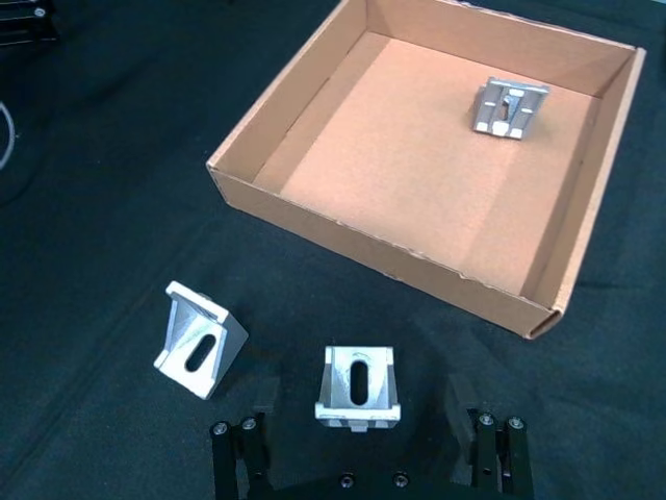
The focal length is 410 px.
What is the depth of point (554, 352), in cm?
21.4
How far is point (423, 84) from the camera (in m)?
0.31
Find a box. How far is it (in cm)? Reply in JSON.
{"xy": [416, 167], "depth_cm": 27.2}
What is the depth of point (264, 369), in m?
0.22
